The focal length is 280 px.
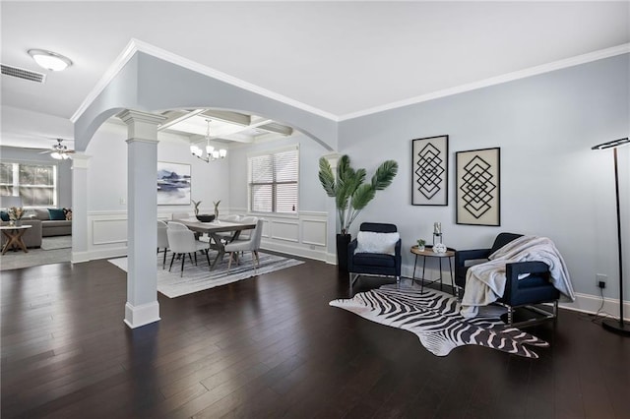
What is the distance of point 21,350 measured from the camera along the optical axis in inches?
88.6

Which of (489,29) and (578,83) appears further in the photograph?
(578,83)

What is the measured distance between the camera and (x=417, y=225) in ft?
14.0

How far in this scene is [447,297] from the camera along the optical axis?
3.53 meters

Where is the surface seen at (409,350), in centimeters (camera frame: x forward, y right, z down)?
(231, 78, 116)

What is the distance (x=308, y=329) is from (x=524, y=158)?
3.21m

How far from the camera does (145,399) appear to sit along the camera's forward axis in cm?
172

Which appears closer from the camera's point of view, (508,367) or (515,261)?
(508,367)

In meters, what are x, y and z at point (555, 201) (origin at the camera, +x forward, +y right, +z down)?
(3.21, 2.75, -0.10)

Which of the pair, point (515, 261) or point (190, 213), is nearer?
point (515, 261)

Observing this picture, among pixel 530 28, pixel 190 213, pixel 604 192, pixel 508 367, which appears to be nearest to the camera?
pixel 508 367

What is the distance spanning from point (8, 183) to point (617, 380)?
13.5 m

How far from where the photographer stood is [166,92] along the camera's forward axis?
2873 millimetres

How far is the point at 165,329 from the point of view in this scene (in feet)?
8.70

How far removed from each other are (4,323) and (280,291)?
2745 millimetres

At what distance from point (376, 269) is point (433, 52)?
103 inches

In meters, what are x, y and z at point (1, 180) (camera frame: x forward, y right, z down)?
(8.50, -9.50, -0.88)

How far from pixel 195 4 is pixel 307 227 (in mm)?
4359

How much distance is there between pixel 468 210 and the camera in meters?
3.80

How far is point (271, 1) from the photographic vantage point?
2.13 m

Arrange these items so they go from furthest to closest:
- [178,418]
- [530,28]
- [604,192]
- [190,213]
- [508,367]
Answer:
[190,213] → [604,192] → [530,28] → [508,367] → [178,418]

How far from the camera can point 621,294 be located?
2.65 meters

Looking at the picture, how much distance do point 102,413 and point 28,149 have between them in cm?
1087
